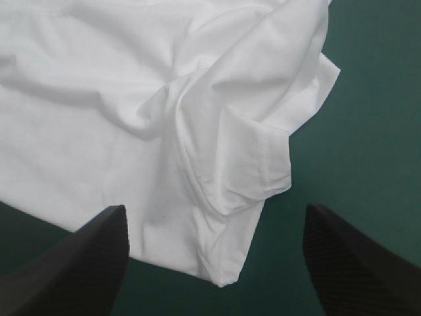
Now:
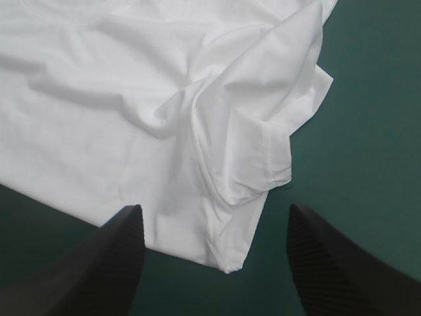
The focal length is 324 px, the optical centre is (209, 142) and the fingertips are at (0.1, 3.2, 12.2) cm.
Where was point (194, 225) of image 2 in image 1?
[184, 235]
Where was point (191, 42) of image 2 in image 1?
[176, 29]
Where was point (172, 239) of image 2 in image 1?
[161, 250]
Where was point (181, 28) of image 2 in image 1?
[164, 12]
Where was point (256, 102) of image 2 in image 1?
[250, 100]
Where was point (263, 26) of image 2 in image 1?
[259, 8]
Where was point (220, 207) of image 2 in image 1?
[212, 217]
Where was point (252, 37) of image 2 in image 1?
[247, 21]
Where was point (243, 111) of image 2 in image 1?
[236, 111]
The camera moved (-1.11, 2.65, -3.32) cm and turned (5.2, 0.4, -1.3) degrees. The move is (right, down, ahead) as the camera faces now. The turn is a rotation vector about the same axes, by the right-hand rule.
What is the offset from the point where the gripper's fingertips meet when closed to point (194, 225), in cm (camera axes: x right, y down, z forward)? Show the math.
Same point in image 1: (184, 235)
Lens distortion: small
Corrected for the turn = (184, 235) rotated by (-5.2, -0.4, 1.3) degrees = (178, 267)
Parallax in y = 267 − 225 = 42 px
Pixels from centre = 267 − 142 = 125 px
Depth = (focal length × move down − pixels from centre × move ahead) / parallax = (324 × 2.65 − 125 × (-3.32)) / 42 = (858.6 − (-415)) / 42 = 1273.6 / 42 = 30.3 cm
Right of the camera = (x − centre x) × depth / focal length = (194 − 209) × 30.3 / 324 = -1.4 cm
Down from the camera = (y − centre y) × depth / focal length = (225 − 142) × 30.3 / 324 = 7.8 cm
Offset = (right, down, depth) − fingertips = (-1.4, 7.8, 30.3) − (0.1, 3.2, 12.2) = (-1.5, 4.6, 18.1) cm
Between the fingers? no
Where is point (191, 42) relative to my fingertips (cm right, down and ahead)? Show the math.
Same point in image 1: (176, 29)
Lens distortion: small
Corrected for the turn = (176, 29) rotated by (-5.2, -0.4, 1.3) degrees = (177, 60)
Parallax in y = 60 − 42 = 18 px
Pixels from centre = 60 − 142 = -82 px
Depth = (focal length × move down − pixels from centre × move ahead) / parallax = (324 × 2.65 − (-82) × (-3.32)) / 18 = (858.6 − 272.24) / 18 = 586.36 / 18 = 32.6 cm
Right of the camera = (x − centre x) × depth / focal length = (191 − 209) × 32.6 / 324 = -1.8 cm
Down from the camera = (y − centre y) × depth / focal length = (42 − 142) × 32.6 / 324 = -10.1 cm
Offset = (right, down, depth) − fingertips = (-1.8, -10.1, 32.6) − (0.1, 3.2, 12.2) = (-1.9, -13.3, 20.4) cm
Between the fingers? no
